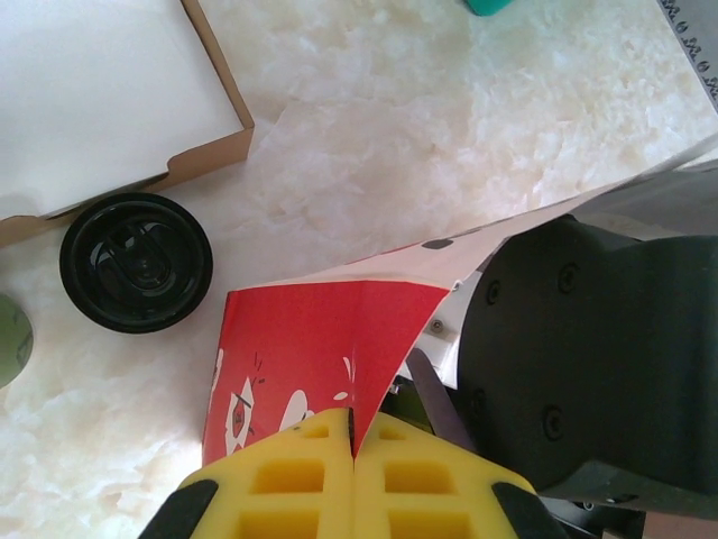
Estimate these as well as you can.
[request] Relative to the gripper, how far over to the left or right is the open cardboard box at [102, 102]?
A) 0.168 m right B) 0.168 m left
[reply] B
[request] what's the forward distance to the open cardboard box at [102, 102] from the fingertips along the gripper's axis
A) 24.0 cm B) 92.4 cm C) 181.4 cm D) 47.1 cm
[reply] A
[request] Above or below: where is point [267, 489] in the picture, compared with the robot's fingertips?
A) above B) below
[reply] B
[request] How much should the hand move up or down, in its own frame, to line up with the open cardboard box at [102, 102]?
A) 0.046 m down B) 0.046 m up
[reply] B
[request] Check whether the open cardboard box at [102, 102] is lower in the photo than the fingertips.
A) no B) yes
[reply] A
